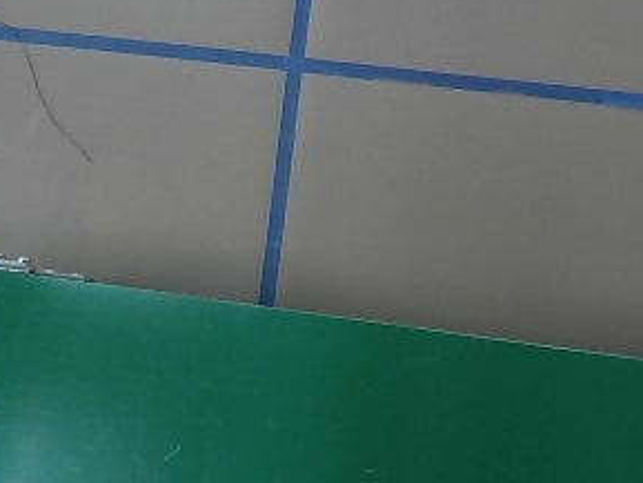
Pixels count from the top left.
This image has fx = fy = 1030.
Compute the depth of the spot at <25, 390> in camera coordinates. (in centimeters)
~54.7 cm.
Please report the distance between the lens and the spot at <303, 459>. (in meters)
~0.544 m.
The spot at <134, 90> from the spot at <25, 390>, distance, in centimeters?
~21.6 cm.
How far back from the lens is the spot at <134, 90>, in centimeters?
~66.2 cm.
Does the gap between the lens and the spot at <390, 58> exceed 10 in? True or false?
True.
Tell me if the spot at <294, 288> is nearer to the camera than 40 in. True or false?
True.
